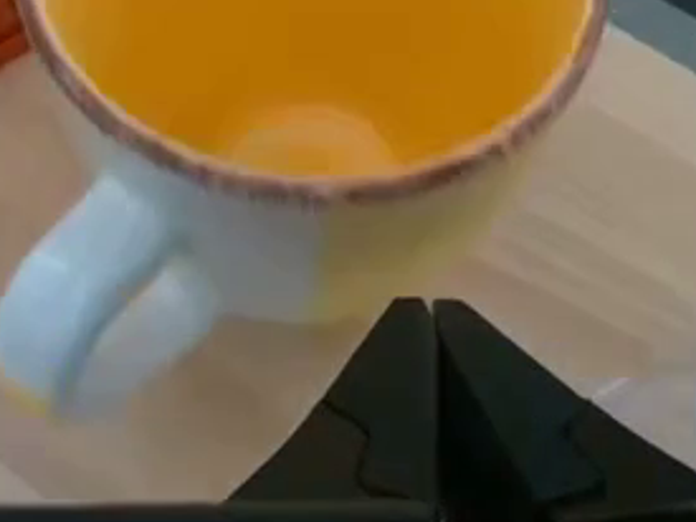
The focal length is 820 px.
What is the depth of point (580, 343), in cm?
20.1
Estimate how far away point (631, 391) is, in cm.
19.8
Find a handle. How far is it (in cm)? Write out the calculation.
Location: (107, 307)
Opposite edges: (25, 389), (170, 237)
Size in the image = √((170 − 25)² + (389 − 237)²) = 210 px
Actual size ≈ 3.0 cm
Distance = focal length × actual size / size in the image = 820 × 3.0 / 210 = 11.7 cm
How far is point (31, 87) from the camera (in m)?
0.220
